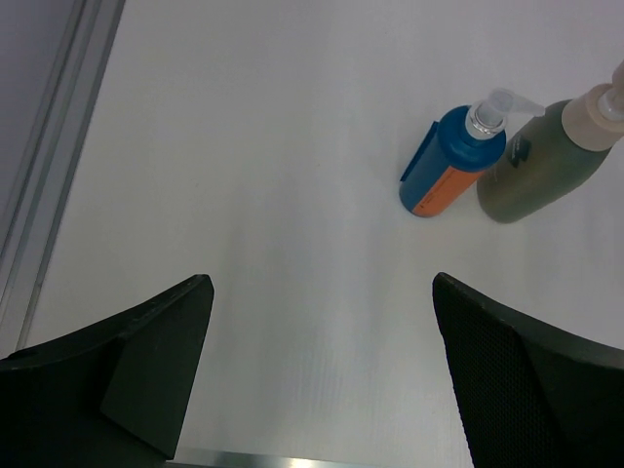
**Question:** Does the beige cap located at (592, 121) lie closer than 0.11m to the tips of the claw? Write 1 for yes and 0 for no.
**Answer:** 0

